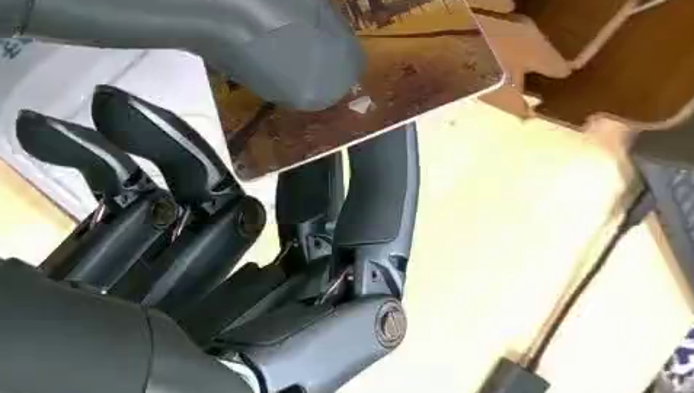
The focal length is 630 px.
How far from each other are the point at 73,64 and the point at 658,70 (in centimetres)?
20.0

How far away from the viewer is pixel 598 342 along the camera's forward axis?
0.48 metres

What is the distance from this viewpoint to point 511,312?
41.7 centimetres

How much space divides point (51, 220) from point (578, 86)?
0.675 feet

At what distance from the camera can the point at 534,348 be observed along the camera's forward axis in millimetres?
442

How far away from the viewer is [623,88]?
0.20m

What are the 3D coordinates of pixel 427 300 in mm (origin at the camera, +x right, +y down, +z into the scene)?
(47, 61, 370)

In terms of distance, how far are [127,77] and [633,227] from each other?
13.87 inches

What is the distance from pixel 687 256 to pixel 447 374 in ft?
0.74

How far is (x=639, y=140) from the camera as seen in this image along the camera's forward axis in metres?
0.40

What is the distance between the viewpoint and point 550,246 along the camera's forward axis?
416 mm

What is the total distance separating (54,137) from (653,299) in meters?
0.49

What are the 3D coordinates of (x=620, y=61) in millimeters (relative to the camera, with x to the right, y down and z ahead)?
(91, -45, 208)

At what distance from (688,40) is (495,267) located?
0.22 metres

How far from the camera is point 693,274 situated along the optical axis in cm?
50.1

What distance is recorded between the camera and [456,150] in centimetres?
34.0

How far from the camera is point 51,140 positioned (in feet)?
0.50

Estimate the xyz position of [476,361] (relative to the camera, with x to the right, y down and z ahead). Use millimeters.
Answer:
(85, 108, 414)
